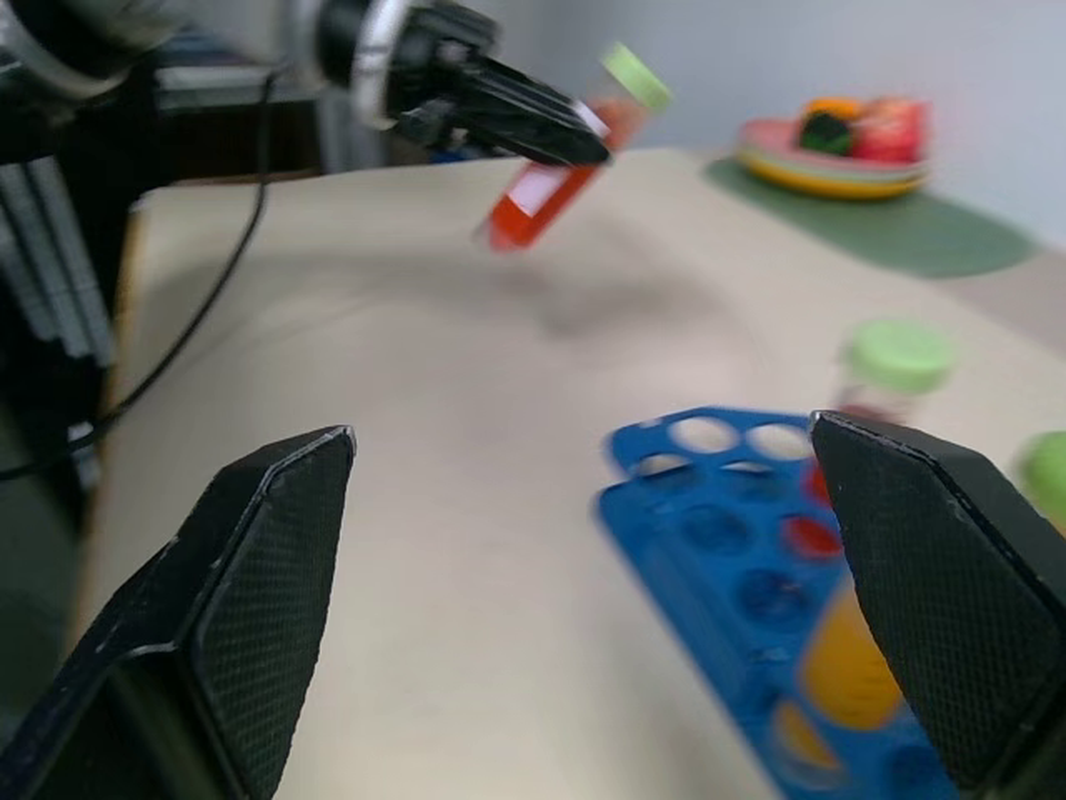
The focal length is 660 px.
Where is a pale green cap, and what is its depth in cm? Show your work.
Location: (623, 65)
Edge pixels: (609, 51), (666, 108)
Apparent span = sqrt((666 - 609)^2 + (108 - 51)^2) = 81 px
True span: about 3.9 cm
Depth = focal length * true span / apparent span = 660 * 3.9 / 81 = 31.8 cm
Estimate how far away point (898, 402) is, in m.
0.23
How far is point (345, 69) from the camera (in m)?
0.32
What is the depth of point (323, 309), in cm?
45.2
